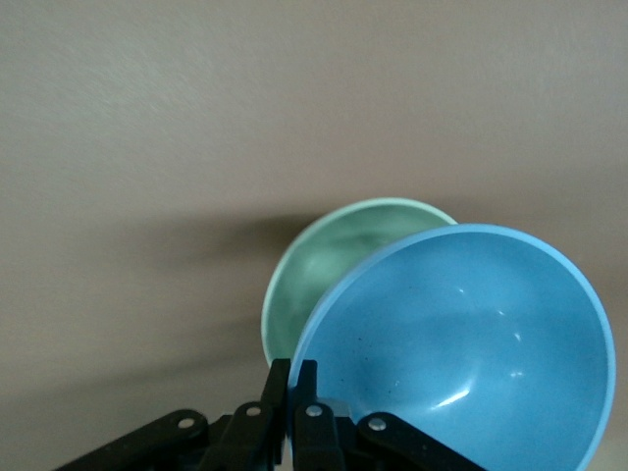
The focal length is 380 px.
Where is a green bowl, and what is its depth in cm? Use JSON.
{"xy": [324, 265], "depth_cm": 23.7}
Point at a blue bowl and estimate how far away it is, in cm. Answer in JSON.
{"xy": [461, 343], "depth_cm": 17.3}
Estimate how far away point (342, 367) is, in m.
0.171
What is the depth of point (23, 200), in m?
0.210
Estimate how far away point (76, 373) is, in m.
0.236
